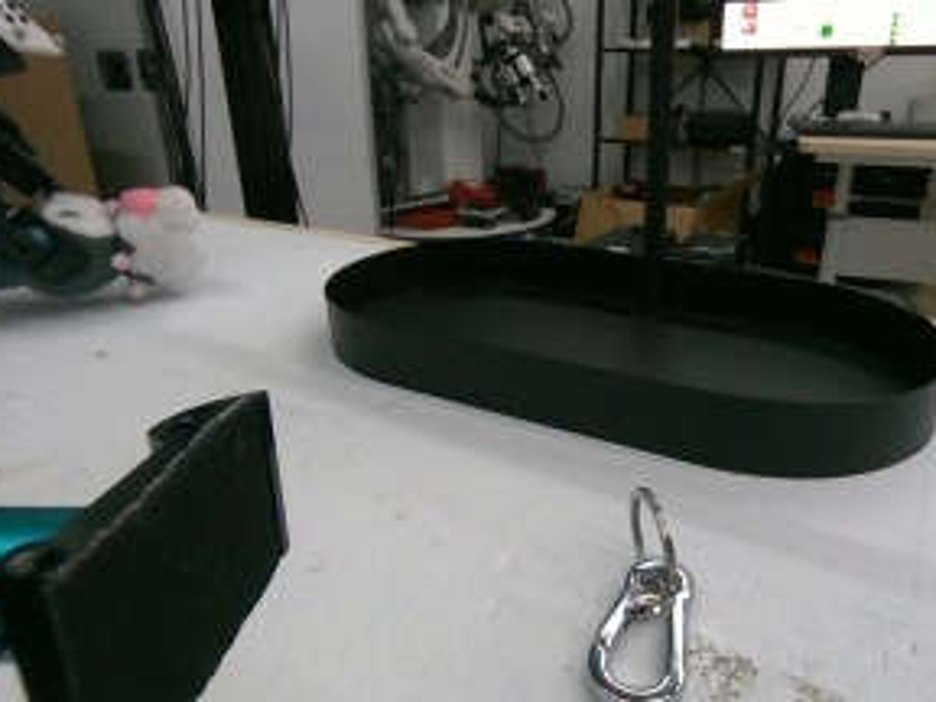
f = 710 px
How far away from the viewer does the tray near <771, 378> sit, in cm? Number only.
32.2
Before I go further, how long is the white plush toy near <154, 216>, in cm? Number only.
5.4
